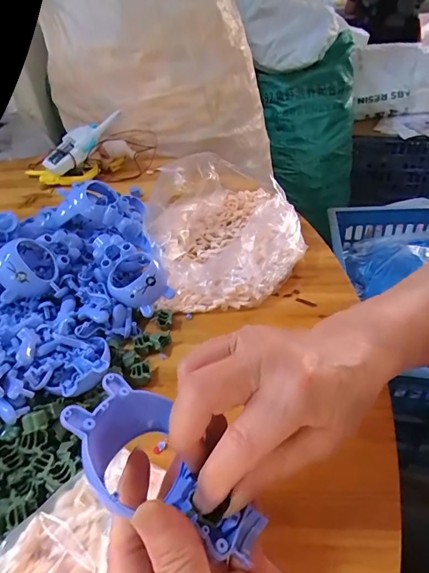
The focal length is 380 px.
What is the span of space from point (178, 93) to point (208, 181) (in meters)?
0.371

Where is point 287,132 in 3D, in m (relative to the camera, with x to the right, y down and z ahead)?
(0.271, -0.572, 1.402)

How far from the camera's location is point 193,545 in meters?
0.147

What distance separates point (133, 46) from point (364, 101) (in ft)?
4.610

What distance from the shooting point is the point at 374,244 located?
1.149m

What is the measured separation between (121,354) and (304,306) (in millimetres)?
185

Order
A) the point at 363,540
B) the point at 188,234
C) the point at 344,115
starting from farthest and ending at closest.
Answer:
the point at 344,115
the point at 188,234
the point at 363,540

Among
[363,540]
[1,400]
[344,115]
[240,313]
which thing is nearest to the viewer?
[363,540]

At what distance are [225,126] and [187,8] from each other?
0.221 m

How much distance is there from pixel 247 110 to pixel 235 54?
0.116 metres

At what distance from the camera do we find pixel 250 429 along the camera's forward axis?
16.3 cm

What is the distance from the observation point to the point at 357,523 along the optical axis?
232mm

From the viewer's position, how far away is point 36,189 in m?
0.732

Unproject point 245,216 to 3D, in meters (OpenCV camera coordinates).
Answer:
(0.042, -0.095, 0.515)

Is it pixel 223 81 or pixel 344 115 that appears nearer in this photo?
pixel 223 81

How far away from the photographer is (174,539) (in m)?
0.146

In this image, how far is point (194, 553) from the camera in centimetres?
14.5

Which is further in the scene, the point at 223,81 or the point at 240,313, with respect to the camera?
the point at 223,81

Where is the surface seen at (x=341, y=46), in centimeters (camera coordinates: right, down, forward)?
(47.1, -88.7, 139.8)

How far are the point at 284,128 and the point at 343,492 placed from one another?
1.371m

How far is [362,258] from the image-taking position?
3.743 feet

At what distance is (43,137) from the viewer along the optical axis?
108.1 cm

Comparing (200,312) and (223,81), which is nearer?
(200,312)
